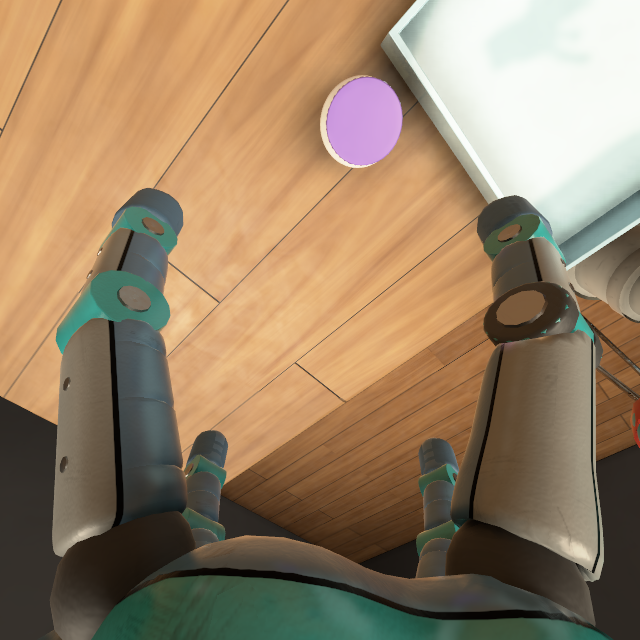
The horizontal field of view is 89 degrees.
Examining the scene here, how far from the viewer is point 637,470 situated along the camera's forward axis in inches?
63.27

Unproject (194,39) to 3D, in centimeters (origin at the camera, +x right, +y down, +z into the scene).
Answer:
(-11.6, -25.8, 29.8)

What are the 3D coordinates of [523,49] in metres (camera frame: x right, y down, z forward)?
(0.185, -0.246, 0.295)

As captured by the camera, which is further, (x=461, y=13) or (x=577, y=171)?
(x=577, y=171)

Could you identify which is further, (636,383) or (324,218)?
(636,383)

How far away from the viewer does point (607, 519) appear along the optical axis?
1.57 metres

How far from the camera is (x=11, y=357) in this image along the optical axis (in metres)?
0.49

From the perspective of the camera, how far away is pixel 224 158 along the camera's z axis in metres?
0.35

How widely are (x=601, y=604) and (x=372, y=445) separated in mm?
1155

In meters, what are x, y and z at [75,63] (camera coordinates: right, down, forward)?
(-0.233, -0.244, 0.308)

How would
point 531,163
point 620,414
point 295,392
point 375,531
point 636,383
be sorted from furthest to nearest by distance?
1. point 375,531
2. point 620,414
3. point 636,383
4. point 295,392
5. point 531,163

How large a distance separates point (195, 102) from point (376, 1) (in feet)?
0.62

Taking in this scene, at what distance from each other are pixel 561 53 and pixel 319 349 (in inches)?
15.91

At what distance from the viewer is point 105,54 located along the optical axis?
30.4cm

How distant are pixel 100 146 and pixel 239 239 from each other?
0.17m

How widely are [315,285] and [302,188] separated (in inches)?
4.70

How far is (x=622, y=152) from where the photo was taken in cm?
33.6

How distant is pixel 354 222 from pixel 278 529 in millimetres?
2266

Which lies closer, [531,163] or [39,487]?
[531,163]

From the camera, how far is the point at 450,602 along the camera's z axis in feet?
0.11

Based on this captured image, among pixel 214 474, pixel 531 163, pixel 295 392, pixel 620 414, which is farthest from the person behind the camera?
pixel 620 414

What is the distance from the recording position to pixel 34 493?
133.1cm

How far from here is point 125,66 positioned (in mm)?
309
